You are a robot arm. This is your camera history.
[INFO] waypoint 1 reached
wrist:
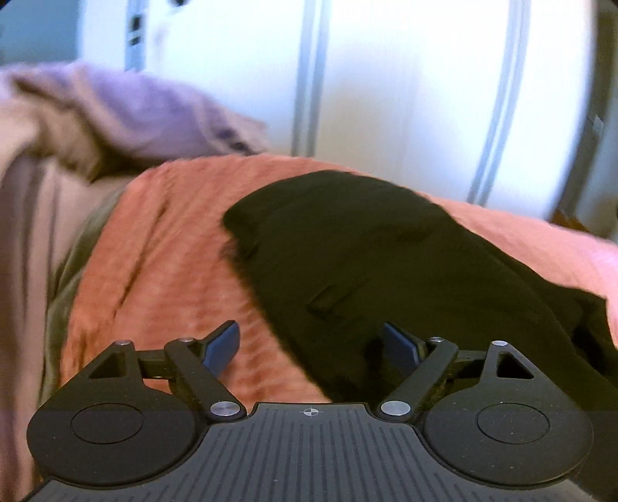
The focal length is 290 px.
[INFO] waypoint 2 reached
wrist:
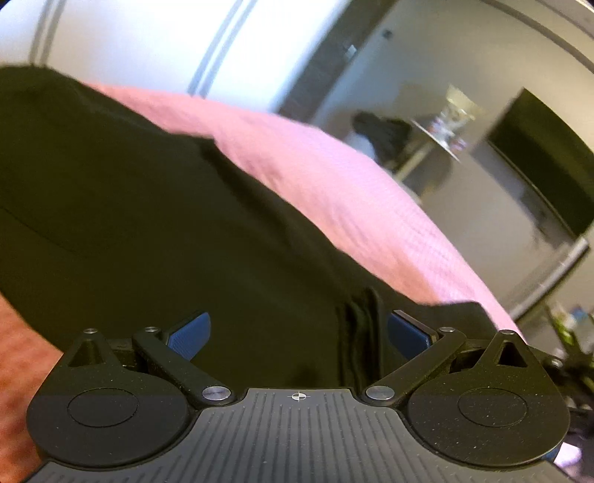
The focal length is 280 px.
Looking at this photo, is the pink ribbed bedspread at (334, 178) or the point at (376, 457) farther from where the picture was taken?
pink ribbed bedspread at (334, 178)
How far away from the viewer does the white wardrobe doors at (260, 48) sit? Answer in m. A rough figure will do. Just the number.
1.20
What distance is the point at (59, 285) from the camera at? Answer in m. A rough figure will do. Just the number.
0.16
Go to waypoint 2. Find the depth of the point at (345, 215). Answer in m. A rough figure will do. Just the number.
0.48
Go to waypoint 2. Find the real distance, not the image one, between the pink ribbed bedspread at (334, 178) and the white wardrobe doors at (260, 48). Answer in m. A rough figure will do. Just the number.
1.16
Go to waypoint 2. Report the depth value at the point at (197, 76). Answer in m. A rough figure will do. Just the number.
1.16
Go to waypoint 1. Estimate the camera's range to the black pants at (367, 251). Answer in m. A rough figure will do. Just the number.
0.23
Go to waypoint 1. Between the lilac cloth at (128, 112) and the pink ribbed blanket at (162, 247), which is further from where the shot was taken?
lilac cloth
